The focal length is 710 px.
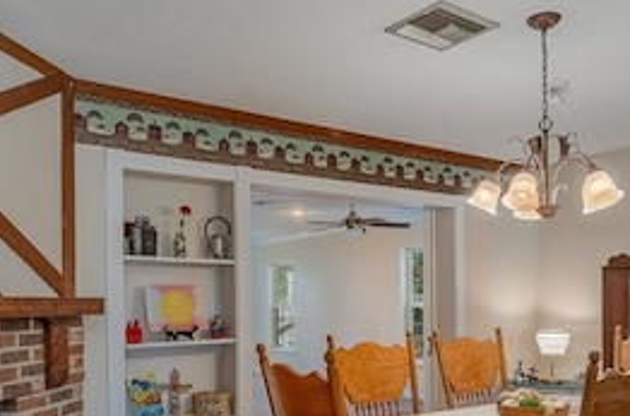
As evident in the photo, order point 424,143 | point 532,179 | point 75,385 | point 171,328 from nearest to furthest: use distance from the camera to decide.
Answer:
point 532,179
point 75,385
point 171,328
point 424,143

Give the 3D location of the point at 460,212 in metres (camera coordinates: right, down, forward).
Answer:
(1.12, 0.06, 5.49)

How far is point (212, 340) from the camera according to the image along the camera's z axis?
4.14 meters

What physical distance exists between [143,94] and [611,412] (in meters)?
2.93

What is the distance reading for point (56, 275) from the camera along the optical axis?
3.48 metres

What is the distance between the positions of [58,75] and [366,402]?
7.14 ft

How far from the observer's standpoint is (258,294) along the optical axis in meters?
10.6

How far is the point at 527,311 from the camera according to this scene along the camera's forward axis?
577cm

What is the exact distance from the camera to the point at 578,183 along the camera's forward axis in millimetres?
5723

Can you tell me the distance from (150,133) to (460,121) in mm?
1905

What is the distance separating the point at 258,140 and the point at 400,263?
4.32 m

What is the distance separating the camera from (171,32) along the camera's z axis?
3215mm

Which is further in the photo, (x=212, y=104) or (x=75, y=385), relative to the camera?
(x=212, y=104)

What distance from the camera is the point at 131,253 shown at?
3974 millimetres

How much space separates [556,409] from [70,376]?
7.31 feet

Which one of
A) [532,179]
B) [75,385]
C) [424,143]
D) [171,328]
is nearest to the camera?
[532,179]

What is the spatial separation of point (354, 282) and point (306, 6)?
6.39 meters

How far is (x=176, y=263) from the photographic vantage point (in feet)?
13.6

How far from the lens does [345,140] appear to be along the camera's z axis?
4883 mm

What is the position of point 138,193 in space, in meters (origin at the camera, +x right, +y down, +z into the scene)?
(-0.99, -0.06, 4.14)

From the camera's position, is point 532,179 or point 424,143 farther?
point 424,143

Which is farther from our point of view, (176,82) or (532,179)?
(176,82)

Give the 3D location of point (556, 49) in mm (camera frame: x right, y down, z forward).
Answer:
(1105, -704, 3350)
